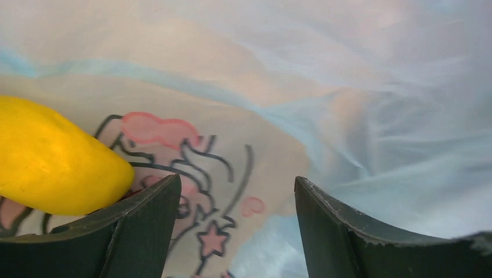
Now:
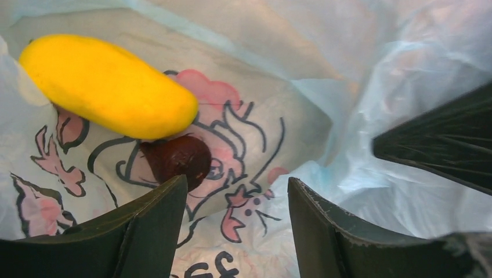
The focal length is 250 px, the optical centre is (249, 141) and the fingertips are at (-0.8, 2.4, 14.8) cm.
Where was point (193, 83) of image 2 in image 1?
[142, 125]
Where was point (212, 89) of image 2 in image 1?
[164, 128]
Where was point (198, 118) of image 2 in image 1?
[155, 160]
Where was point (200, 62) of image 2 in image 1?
[144, 102]
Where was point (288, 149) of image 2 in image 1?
[260, 176]
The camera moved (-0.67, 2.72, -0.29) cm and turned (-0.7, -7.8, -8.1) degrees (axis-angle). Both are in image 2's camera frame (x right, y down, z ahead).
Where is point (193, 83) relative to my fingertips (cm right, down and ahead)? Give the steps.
In image 1: (142, 125)
Lens distortion: small
Corrected for the turn = (142, 125) rotated by (0.7, 7.8, 8.1) degrees = (183, 111)
Shift in y = 111 - 83 = 28 px
Pixels from centre = 111 - 141 = -30 px
Depth = (focal length * move down - pixels from centre * move ahead) / shift = (250 * 2.72 - (-30) * (-0.29)) / 28 = (680 - 8.7) / 28 = 671.3 / 28 = 24.0 cm
Right of the camera = (x - centre x) * depth / focal length = (193 - 249) * 24.0 / 250 = -5.4 cm
Down from the camera = (y - centre y) * depth / focal length = (83 - 141) * 24.0 / 250 = -5.6 cm
Offset = (right, down, depth) - fingertips = (-5.4, -5.6, 24.0) - (-0.8, 2.4, 14.8) = (-4.6, -8.0, 9.2) cm
Would the fingertips close on that exact spot? no
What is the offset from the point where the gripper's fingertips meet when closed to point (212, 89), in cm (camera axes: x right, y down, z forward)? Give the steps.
In image 1: (164, 128)
Lens distortion: small
Corrected for the turn = (164, 128) rotated by (0.7, 7.8, 8.1) degrees = (203, 116)
Shift in y = 116 - 89 = 27 px
Pixels from centre = 116 - 141 = -25 px
Depth = (focal length * move down - pixels from centre * move ahead) / shift = (250 * 2.72 - (-25) * (-0.29)) / 27 = (680 - 7.25) / 27 = 672.75 / 27 = 24.9 cm
Right of the camera = (x - centre x) * depth / focal length = (212 - 249) * 24.9 / 250 = -3.7 cm
Down from the camera = (y - centre y) * depth / focal length = (89 - 141) * 24.9 / 250 = -5.2 cm
Offset = (right, down, depth) - fingertips = (-3.7, -5.2, 24.9) - (-0.8, 2.4, 14.8) = (-2.9, -7.6, 10.1) cm
Would the fingertips close on that exact spot? no
